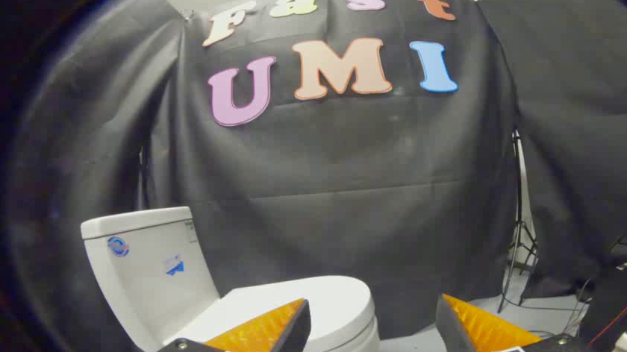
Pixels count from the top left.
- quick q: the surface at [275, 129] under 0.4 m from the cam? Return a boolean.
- false
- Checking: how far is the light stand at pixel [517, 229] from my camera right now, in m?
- Its depth is about 0.79 m.
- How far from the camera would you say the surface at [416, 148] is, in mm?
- It's 828 mm away.
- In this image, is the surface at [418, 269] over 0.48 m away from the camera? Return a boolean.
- true
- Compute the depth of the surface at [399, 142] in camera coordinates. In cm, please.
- About 85 cm from the camera.
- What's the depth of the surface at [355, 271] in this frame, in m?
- It's 0.81 m away.
